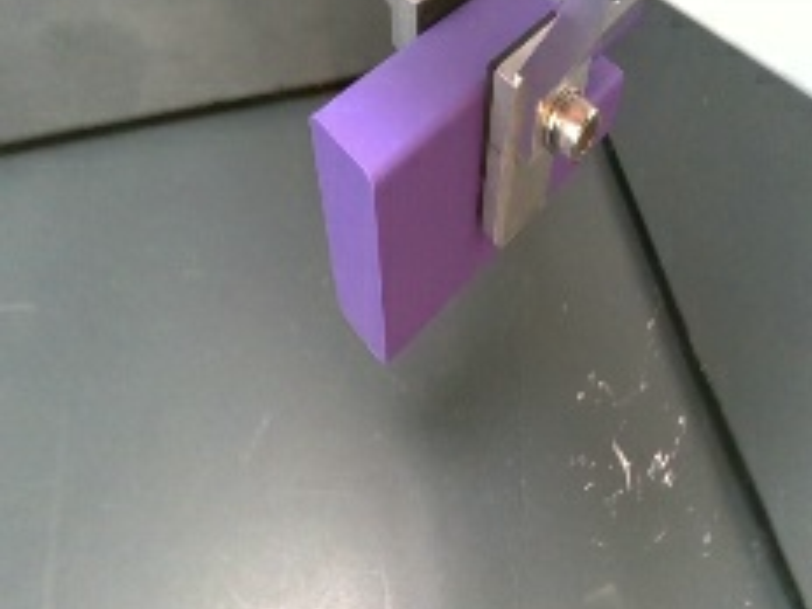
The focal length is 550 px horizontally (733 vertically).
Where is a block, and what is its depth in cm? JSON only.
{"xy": [400, 152], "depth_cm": 11.6}
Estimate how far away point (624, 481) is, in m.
0.21
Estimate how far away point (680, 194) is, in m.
0.24
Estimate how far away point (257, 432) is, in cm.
21.1
